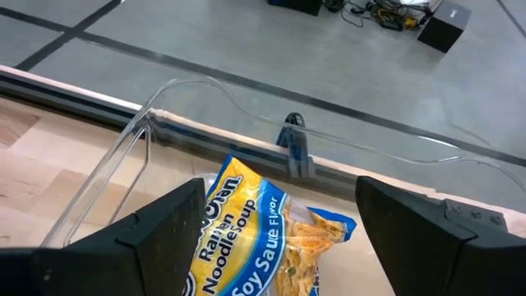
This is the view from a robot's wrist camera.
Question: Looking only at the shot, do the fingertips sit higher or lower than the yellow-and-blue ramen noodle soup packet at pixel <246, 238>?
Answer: higher

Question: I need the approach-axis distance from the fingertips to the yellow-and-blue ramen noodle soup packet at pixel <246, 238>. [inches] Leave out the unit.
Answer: 1.9

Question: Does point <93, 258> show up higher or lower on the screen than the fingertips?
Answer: lower

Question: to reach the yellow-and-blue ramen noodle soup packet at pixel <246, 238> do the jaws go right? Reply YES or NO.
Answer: NO

